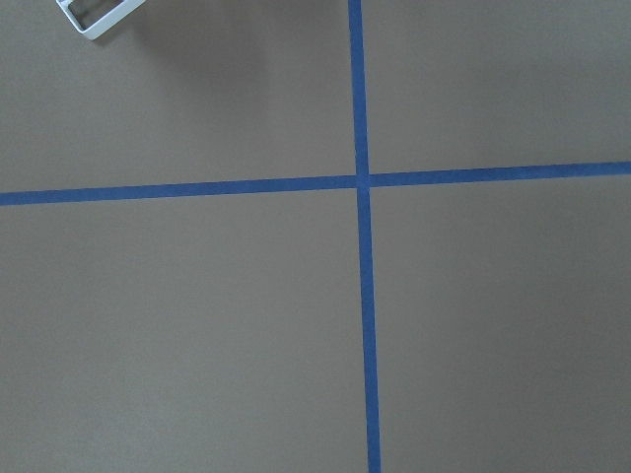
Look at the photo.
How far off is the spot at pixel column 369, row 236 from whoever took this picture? In camera coordinates, the spot at pixel column 369, row 236 has a depth of 35.1 centimeters.
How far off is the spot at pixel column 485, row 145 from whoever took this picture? In camera coordinates, the spot at pixel column 485, row 145 has a depth of 34.4 centimeters.
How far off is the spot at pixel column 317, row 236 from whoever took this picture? In camera coordinates, the spot at pixel column 317, row 236 has a depth of 35.3 centimeters.
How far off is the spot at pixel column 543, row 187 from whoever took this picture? In camera coordinates, the spot at pixel column 543, row 187 has a depth of 34.4 centimeters.
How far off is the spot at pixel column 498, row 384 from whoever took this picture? In camera coordinates, the spot at pixel column 498, row 384 has a depth of 35.3 centimeters.
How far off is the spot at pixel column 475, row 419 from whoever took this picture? In camera coordinates, the spot at pixel column 475, row 419 has a depth of 35.5 centimeters.
